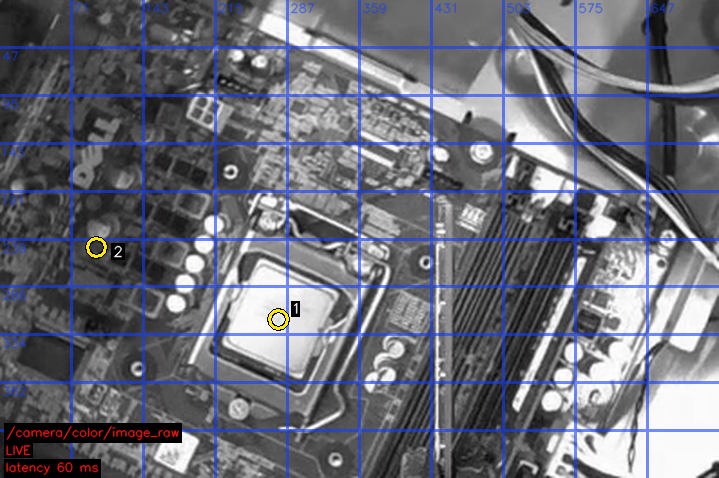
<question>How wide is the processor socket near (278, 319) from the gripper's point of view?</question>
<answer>2.0 inches</answer>
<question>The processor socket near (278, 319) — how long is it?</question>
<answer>2.8 inches</answer>
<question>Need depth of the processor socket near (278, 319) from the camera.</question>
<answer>9.6 inches</answer>
